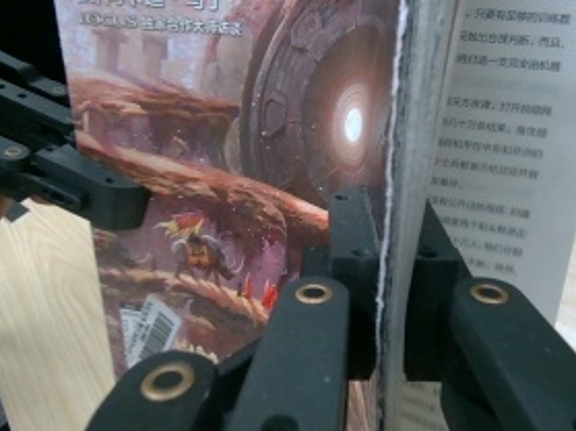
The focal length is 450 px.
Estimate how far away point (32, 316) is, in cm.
33.5
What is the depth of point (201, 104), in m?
0.15
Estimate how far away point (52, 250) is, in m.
0.40
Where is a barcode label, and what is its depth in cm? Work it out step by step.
Position in the image: (160, 320)
Opposite edges: (135, 328), (169, 343)
Size in pixels = √((169 - 135)² + (343 - 328)²) = 37 px
True size ≈ 1.7 cm
Distance = focal length × true size / size in pixels = 450 × 1.7 / 37 = 20.7 cm
